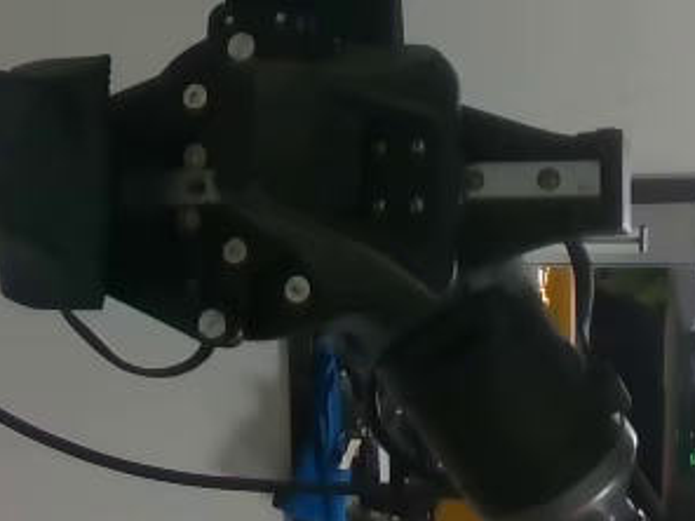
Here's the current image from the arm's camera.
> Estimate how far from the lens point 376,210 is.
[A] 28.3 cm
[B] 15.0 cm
[A]
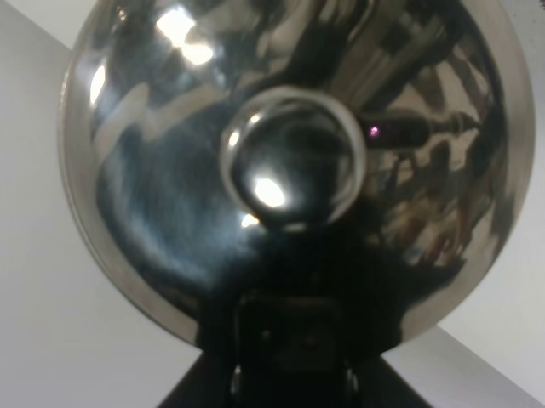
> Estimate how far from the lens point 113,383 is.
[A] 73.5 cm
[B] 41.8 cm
[B]
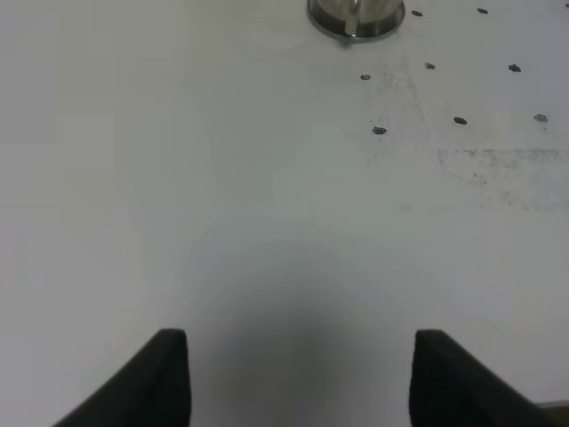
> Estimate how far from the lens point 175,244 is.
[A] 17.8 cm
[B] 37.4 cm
[B]
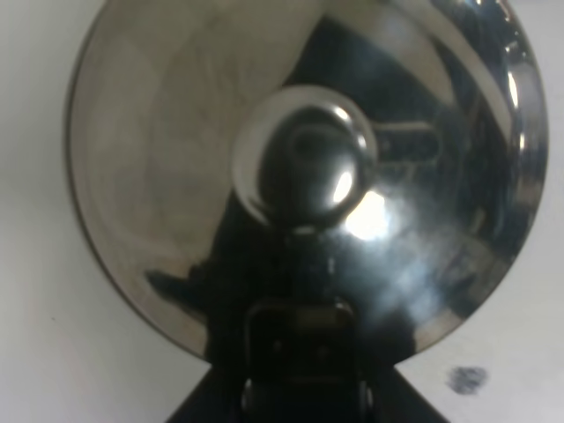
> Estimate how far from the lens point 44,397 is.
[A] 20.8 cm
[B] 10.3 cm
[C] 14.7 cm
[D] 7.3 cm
[A]
